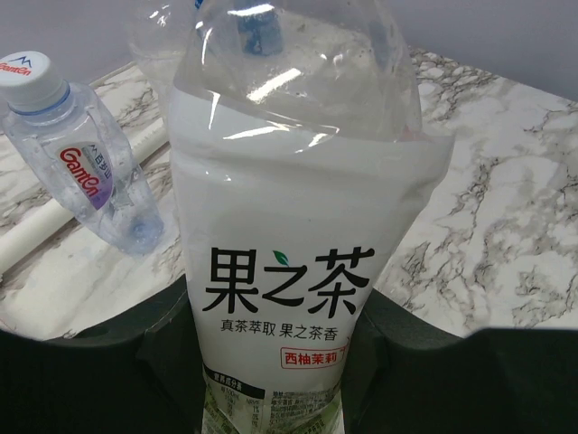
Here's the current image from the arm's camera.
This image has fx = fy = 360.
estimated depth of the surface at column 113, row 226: 28 cm
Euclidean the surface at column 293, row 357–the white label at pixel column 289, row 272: 3 cm
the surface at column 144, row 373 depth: 7 cm
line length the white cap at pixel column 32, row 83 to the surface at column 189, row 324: 17 cm
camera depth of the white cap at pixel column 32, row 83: 19 cm
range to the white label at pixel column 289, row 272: 8 cm
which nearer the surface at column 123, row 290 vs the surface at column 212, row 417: the surface at column 212, row 417
